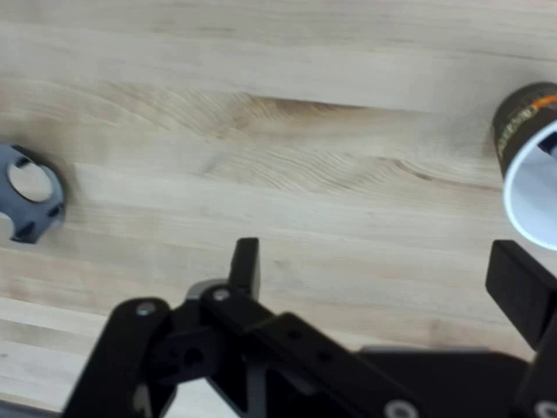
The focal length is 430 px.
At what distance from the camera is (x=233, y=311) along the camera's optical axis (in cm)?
10.8

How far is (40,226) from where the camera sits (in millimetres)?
461

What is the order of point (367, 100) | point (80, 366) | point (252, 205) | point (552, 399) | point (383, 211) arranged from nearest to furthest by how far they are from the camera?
point (552, 399)
point (367, 100)
point (383, 211)
point (252, 205)
point (80, 366)

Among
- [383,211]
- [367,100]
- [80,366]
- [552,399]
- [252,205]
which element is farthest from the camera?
[80,366]

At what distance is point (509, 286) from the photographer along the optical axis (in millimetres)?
142

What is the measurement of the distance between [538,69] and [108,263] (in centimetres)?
45.7

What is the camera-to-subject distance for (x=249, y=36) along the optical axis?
0.333 m

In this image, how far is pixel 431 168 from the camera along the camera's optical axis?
0.352 m

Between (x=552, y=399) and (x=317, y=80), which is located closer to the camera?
(x=552, y=399)

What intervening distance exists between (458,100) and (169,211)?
287mm

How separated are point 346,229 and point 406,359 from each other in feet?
1.018

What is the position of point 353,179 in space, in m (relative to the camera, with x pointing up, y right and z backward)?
(0.026, 0.066, -0.373)

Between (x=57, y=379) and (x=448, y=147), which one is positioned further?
(x=57, y=379)

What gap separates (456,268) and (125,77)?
34.5 centimetres

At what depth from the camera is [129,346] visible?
0.310 ft

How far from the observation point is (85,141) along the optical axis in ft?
1.369

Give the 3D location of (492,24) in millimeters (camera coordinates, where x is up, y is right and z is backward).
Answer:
(128, 149, -290)

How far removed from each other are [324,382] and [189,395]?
57.0 centimetres

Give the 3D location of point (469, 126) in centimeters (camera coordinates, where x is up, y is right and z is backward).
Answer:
(6.4, 15.0, -32.9)

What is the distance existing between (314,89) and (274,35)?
0.166 ft

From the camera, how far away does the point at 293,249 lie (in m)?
0.427

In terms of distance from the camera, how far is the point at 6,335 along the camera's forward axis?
0.615 metres

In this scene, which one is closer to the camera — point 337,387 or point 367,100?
point 337,387
